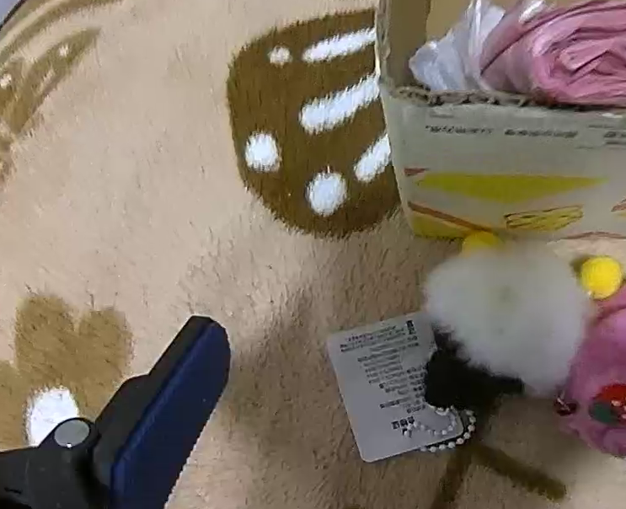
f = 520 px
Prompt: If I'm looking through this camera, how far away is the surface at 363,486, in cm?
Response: 18 centimeters from the camera.

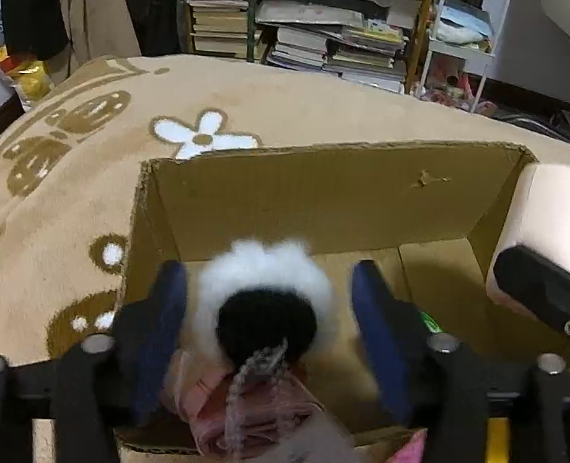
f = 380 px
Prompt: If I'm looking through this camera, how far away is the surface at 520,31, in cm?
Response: 102 centimeters from the camera.

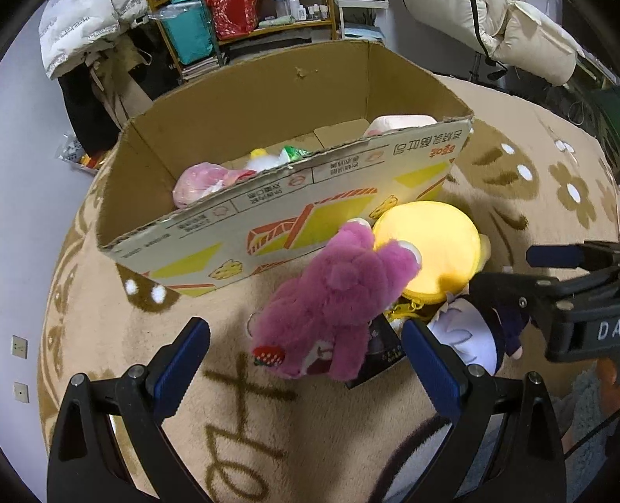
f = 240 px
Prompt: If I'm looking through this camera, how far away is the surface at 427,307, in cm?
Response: 16 centimeters from the camera.

